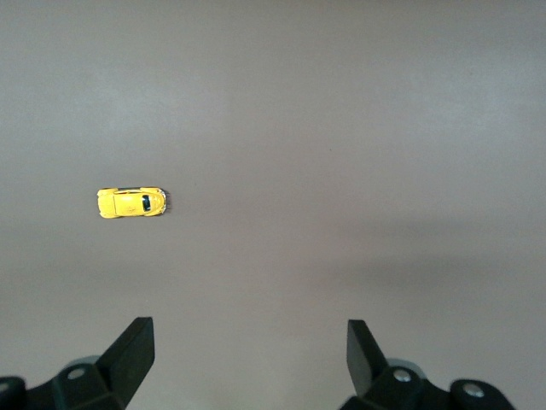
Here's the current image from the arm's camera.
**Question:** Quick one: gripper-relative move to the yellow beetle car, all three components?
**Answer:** left by 18.4 centimetres, up by 2.7 centimetres, forward by 35.3 centimetres

